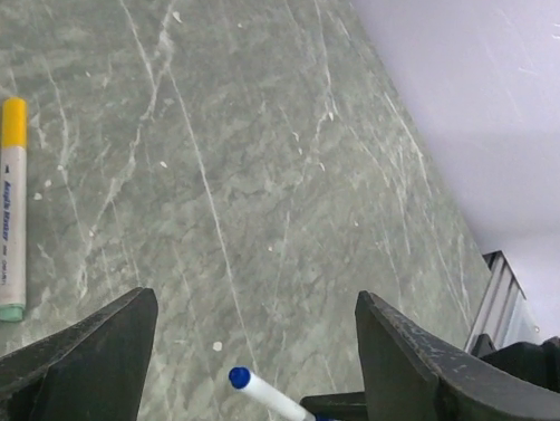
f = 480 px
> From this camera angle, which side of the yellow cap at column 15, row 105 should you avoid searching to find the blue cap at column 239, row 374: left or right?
left
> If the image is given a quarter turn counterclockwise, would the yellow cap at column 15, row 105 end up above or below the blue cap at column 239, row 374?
below
